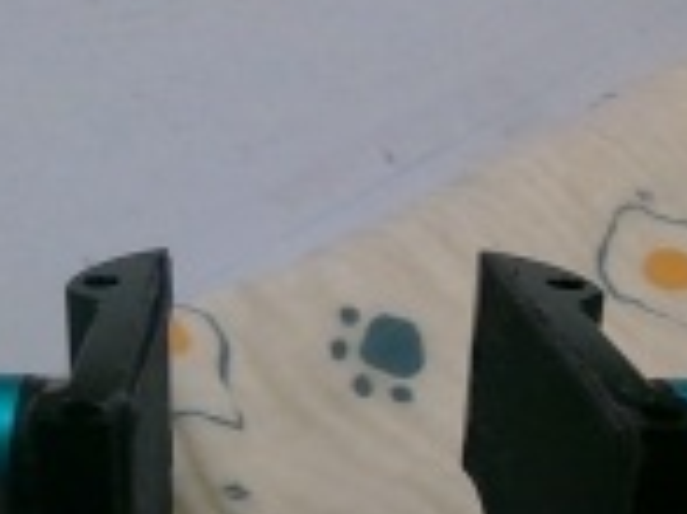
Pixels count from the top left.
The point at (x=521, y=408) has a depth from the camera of 0.09 metres.
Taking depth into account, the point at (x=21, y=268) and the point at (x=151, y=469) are 0.10 metres apart.
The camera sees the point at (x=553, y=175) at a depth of 0.18 metres.
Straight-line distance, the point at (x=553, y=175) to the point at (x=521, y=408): 0.10 metres.
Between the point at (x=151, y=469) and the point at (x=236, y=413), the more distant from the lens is the point at (x=236, y=413).
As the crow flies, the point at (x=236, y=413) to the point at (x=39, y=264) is 0.05 metres.
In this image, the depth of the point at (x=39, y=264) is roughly 0.17 metres.
